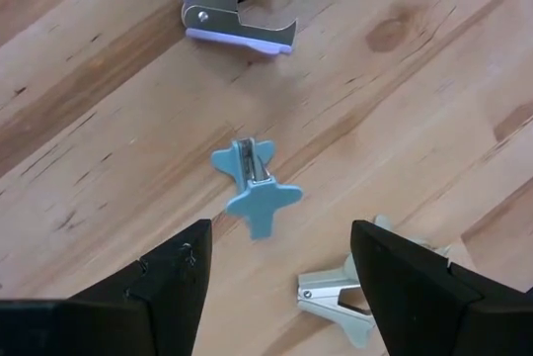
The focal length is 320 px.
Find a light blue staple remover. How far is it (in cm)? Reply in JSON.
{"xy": [240, 161], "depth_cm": 17.8}
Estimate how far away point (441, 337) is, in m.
0.061
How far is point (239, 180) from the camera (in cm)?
18.4
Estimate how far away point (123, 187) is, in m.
0.176
